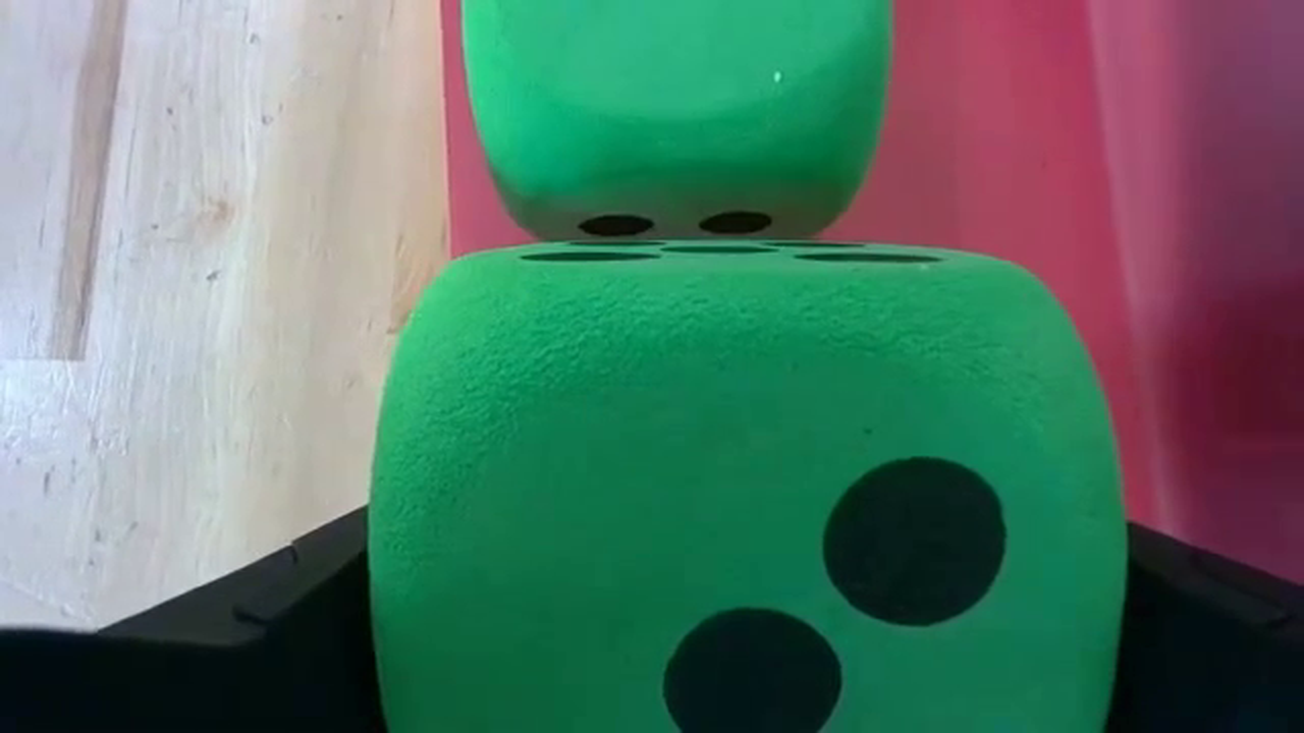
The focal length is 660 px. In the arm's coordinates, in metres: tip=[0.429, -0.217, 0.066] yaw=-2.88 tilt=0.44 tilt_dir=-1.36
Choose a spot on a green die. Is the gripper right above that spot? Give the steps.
Green die: pixel (744, 489)
Spot straight below the gripper: (718, 487)
Error right in the image ≈ -0.003 m
Error up in the image ≈ 0.004 m
Image right, in the arm's axes = (cos(yaw), sin(yaw)) = (cos(-2.88), sin(-2.88)) = (-0.966, -0.259)
Image up, in the arm's axes = (-sin(yaw), cos(yaw)) = (0.259, -0.966)
Move = error right × image right + error up × image up = -0.003 × (-0.966, -0.259) + 0.004 × (0.259, -0.966) = (0.004, -0.003) m
Target = tip + move = (0.429, -0.217) + (0.004, -0.003) = (0.433, -0.220) m
Length of the move = √(0.004² + (-0.003)²) = 0.005 m
Lined up (within 0.02 m)? 0.005 < 0.02, so yes
